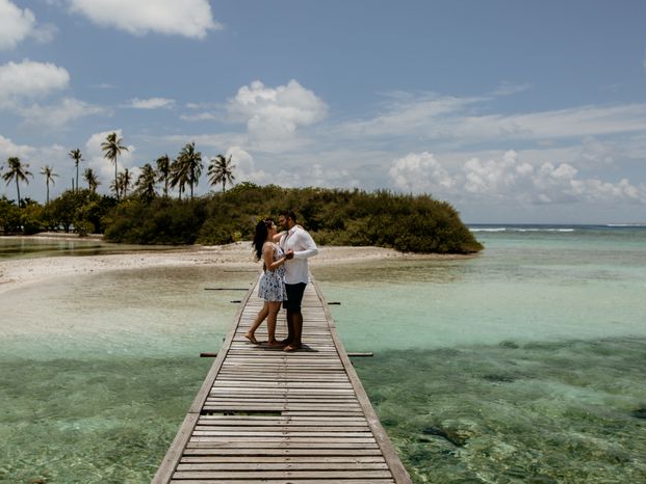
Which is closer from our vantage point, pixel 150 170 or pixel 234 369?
pixel 234 369

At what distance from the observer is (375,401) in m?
8.25

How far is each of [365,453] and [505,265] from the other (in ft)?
95.1

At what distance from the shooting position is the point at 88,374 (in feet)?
30.0

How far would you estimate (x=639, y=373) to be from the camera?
10.3 metres

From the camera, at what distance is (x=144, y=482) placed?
218 inches

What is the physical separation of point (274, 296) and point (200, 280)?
574 inches

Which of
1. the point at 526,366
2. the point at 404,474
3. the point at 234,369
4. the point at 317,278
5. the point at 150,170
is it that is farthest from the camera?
the point at 150,170

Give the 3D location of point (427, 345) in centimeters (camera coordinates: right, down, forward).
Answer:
(216, 219, 1204)

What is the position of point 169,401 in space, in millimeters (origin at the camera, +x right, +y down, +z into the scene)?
(-2256, 2335, 7949)

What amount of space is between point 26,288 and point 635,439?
18.4 meters

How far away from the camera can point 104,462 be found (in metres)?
5.94

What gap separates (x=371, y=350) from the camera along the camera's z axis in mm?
11454

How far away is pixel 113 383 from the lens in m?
8.67

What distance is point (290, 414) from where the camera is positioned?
19.8ft

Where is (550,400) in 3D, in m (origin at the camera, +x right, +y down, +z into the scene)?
(3.33, 2.35, 8.59)

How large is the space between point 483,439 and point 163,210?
2067 inches

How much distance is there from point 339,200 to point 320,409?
4005 cm

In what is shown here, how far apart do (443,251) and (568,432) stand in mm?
33091

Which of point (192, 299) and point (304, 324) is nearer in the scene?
point (304, 324)

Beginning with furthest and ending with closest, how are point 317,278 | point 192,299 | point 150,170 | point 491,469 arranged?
point 150,170 > point 317,278 > point 192,299 > point 491,469

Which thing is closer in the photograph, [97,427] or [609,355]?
[97,427]

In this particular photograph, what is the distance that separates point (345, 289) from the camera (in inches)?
813
